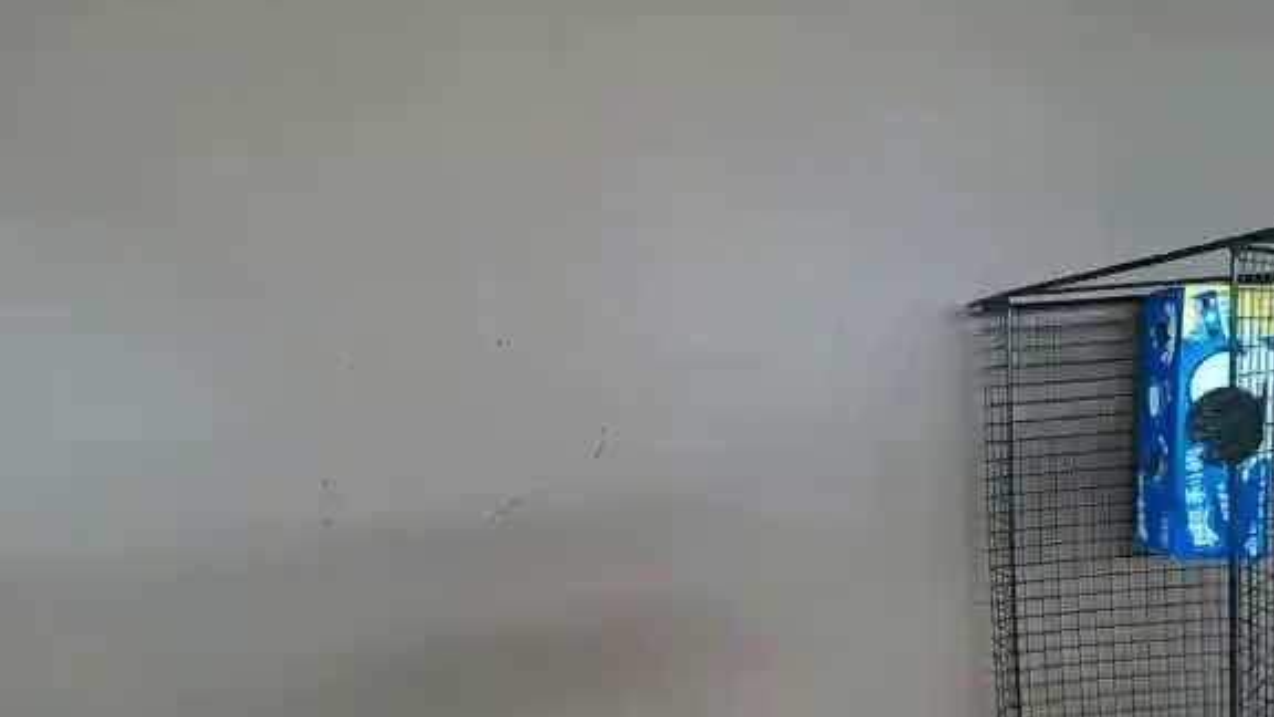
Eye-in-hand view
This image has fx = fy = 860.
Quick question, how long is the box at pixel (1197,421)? 17.2cm.
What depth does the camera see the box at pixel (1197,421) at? 53.4cm.
